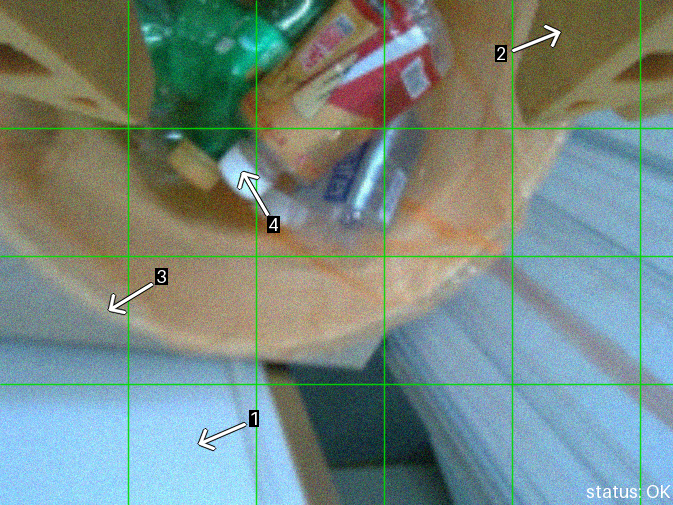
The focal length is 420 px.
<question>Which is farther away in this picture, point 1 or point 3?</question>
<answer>Point 1 is farther.</answer>
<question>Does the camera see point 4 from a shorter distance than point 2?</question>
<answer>No</answer>
